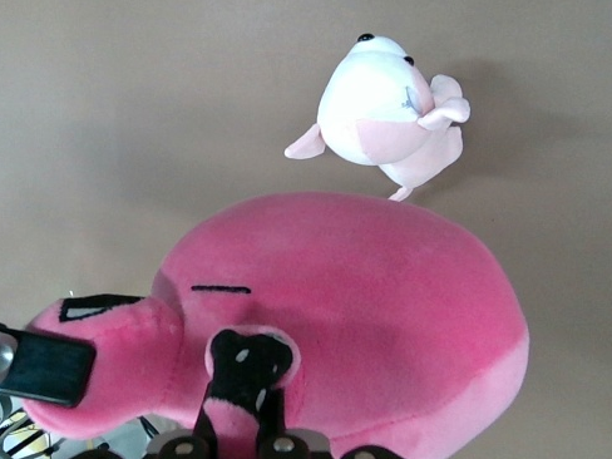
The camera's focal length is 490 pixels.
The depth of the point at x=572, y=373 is 55.2 cm.
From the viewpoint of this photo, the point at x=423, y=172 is 52.0 cm away.
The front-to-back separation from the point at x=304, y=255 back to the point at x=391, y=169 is 31.5 cm.
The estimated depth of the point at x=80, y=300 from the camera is 21.6 cm.
